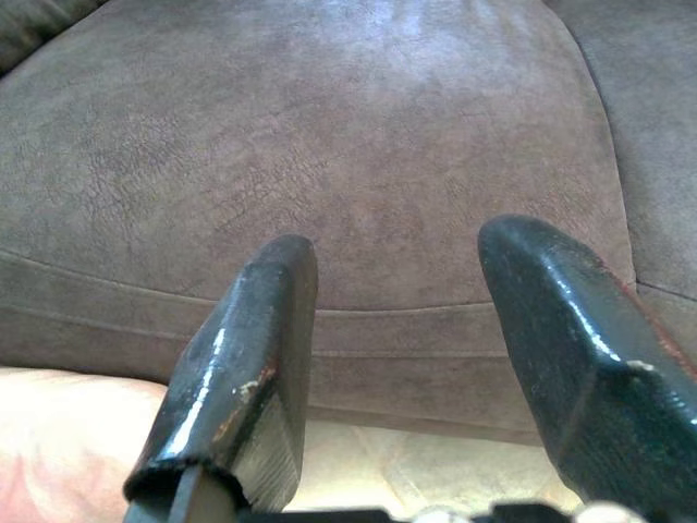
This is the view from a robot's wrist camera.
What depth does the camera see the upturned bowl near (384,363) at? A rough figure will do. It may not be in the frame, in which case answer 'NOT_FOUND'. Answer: NOT_FOUND
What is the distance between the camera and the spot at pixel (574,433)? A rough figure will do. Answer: 7 centimeters
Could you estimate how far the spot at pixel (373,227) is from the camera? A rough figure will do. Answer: 28 centimeters
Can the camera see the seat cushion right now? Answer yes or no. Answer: Yes
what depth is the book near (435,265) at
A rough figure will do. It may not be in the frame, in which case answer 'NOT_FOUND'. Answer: NOT_FOUND
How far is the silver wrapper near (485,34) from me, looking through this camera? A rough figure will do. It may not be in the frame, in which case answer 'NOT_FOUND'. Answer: NOT_FOUND
